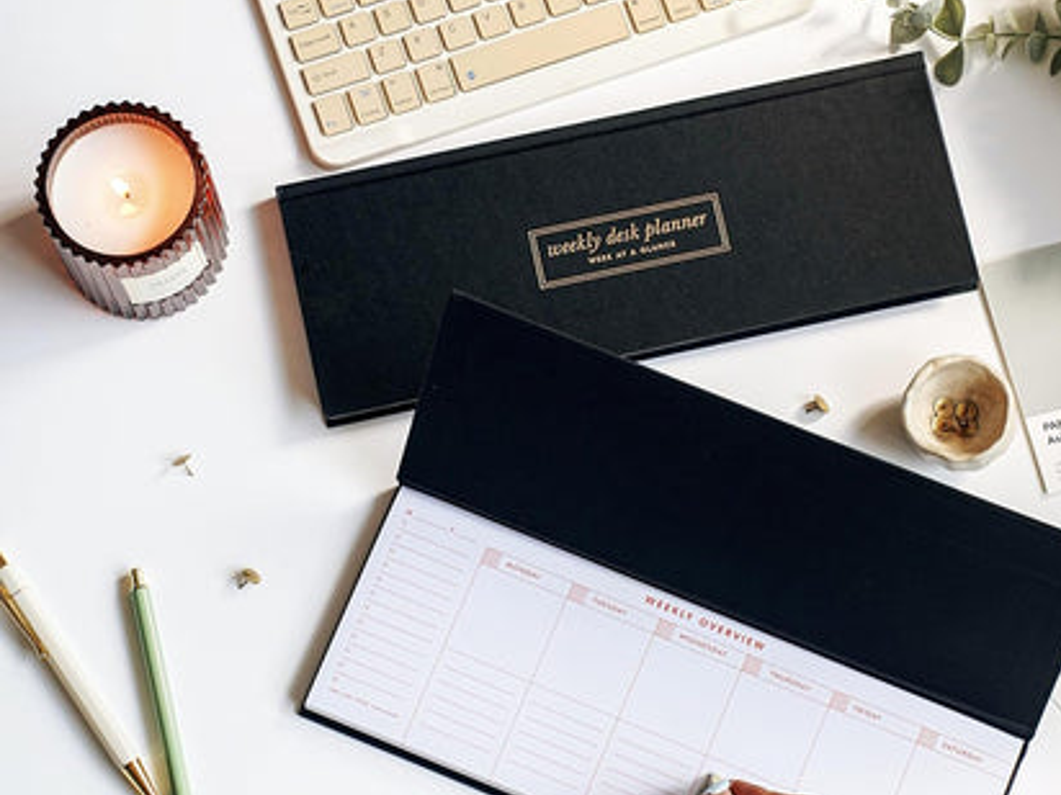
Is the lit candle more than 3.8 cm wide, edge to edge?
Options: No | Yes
Yes
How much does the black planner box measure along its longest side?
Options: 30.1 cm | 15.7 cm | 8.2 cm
30.1 cm
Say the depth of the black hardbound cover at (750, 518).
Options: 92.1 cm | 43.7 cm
92.1 cm
